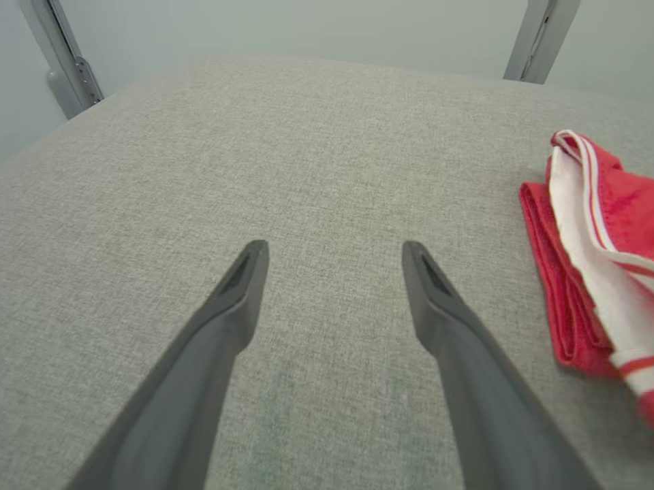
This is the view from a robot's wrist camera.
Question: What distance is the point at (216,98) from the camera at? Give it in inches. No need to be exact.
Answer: 12 inches

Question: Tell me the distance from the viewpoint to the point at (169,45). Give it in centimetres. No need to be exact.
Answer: 71 centimetres

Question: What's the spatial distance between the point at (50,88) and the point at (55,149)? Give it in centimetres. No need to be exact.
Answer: 61 centimetres

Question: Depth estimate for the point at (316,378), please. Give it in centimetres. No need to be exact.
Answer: 14 centimetres

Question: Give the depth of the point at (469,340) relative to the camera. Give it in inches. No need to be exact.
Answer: 3 inches

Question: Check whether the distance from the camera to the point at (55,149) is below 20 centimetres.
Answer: no

